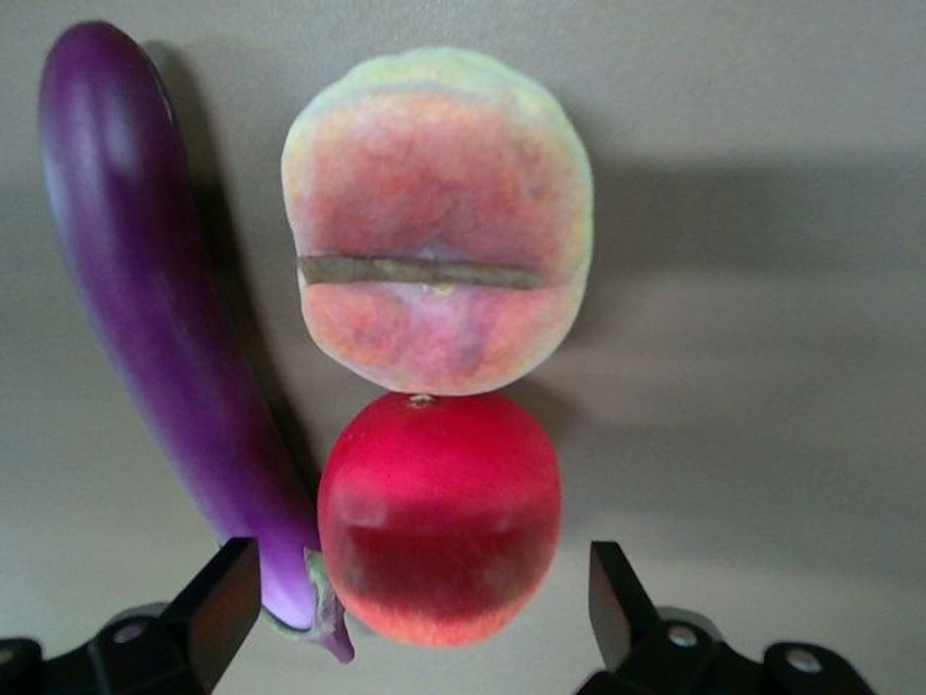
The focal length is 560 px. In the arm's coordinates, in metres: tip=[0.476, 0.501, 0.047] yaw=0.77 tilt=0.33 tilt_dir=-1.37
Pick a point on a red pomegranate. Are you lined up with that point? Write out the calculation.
Red pomegranate: at (437, 537)
Going straight down, the gripper lands at: (429, 553)
Gap right in the picture ≈ 0.006 m
Gap up in the picture ≈ 0.016 m
Picture right, in the arm's axes = (cos(yaw), sin(yaw)) = (cos(0.77), sin(0.77)) = (0.718, 0.696)
Picture up, in the arm's axes = (-sin(yaw), cos(yaw)) = (-0.696, 0.718)
Move = gap right · picture right + gap up · picture up = 0.006 · (0.718, 0.696) + 0.016 · (-0.696, 0.718) = (-0.007, 0.016) m
New position = tip + move = (0.476, 0.501) + (-0.007, 0.016) = (0.469, 0.517) m
Distance to move = √((-0.007)² + 0.016²) = 0.017 m
Lined up (within 0.02 m)? 0.017 < 0.02, so yes
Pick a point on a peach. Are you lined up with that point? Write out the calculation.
Peach: at (436, 217)
Going straight down, the gripper lands at: (429, 553)
Gap right in the picture ≈ 0.008 m
Gap up in the picture ≈ 0.099 m
Picture right, in the arm's axes = (cos(yaw), sin(yaw)) = (cos(0.77), sin(0.77)) = (0.718, 0.696)
Picture up, in the arm's axes = (-sin(yaw), cos(yaw)) = (-0.696, 0.718)
Move = gap right · picture right + gap up · picture up = 0.008 · (0.718, 0.696) + 0.099 · (-0.696, 0.718) = (-0.063, 0.077) m
New position = tip + move = (0.476, 0.501) + (-0.063, 0.077) = (0.413, 0.578) m
Distance to move = √((-0.063)² + 0.077²) = 0.099 m
Lined up (within 0.02 m)? 0.099 ≥ 0.02, so no
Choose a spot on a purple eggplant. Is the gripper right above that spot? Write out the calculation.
Purple eggplant: at (152, 320)
Going straight down, the gripper lands at: (429, 553)
Gap right in the picture ≈ -0.089 m
Gap up in the picture ≈ 0.062 m
Picture right, in the arm's axes = (cos(yaw), sin(yaw)) = (cos(0.77), sin(0.77)) = (0.718, 0.696)
Picture up, in the arm's axes = (-sin(yaw), cos(yaw)) = (-0.696, 0.718)
Move = gap right · picture right + gap up · picture up = -0.089 · (0.718, 0.696) + 0.062 · (-0.696, 0.718) = (-0.107, -0.017) m
New position = tip + move = (0.476, 0.501) + (-0.107, -0.017) = (0.369, 0.484) m
Distance to move = √((-0.107)² + (-0.017)²) = 0.108 m
Lined up (within 0.02 m)? 0.108 ≥ 0.02, so no
